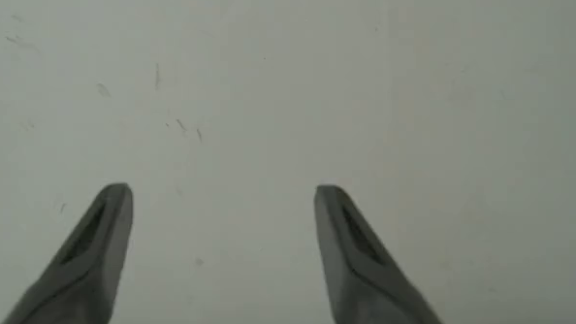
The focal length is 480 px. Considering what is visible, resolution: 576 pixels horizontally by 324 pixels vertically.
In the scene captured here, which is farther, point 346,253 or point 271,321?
point 271,321

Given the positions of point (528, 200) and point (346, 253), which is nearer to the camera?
point (346, 253)

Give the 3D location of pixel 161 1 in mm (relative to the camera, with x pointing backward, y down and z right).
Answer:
(-473, -165, -130)

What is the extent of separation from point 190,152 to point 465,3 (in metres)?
0.31

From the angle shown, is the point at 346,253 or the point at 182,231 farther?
the point at 182,231

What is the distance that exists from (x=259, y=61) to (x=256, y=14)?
4.8 centimetres

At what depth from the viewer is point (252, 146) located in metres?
0.51

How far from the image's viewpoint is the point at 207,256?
55.1 cm

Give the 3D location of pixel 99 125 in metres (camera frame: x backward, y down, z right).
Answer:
(-0.510, -0.040, -0.209)

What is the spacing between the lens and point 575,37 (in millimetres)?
482

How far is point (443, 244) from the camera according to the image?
542 millimetres

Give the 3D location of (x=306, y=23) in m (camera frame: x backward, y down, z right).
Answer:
(-0.479, -0.138, 0.019)

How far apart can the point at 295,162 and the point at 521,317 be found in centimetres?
30.2

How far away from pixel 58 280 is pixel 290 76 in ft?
1.42

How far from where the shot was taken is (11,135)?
1.689 ft

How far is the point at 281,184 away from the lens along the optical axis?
1.724 feet

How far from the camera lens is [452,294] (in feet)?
1.83

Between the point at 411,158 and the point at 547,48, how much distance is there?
0.540ft

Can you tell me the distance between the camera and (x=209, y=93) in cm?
49.9

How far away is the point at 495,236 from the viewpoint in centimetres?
53.8

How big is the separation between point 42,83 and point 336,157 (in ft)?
1.09
